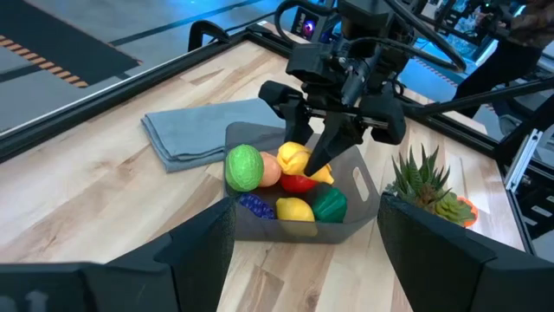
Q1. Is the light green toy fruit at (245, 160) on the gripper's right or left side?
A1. Left, no doubt.

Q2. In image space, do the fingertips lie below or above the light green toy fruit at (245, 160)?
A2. The fingertips appear below the light green toy fruit at (245, 160) in the frame.

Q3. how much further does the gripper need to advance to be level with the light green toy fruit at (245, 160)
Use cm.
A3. 21.8 cm forward.

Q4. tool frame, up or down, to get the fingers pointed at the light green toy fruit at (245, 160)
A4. You'd move down.

